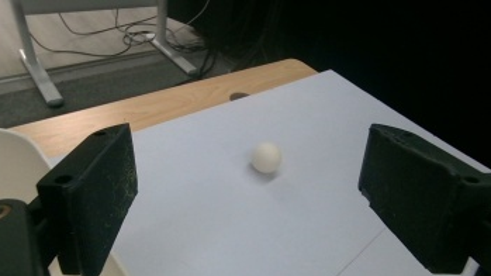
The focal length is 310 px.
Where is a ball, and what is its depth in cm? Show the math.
Location: (266, 157)
Opposite edges: (265, 142), (265, 173)
Apparent size = 173 - 142 = 31 px
True size ~ 4.0 cm
Depth = focal length * true size / apparent size = 310 * 4.0 / 31 = 40.0 cm
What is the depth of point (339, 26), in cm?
135.0
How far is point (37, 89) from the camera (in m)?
1.526
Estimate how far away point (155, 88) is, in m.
1.737
